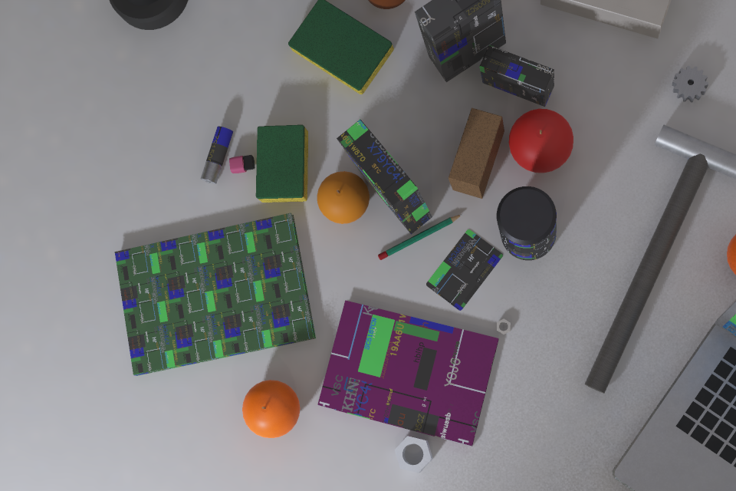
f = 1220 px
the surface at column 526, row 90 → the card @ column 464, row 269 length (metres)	0.23
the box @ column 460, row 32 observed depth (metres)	1.38
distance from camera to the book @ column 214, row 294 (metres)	1.50
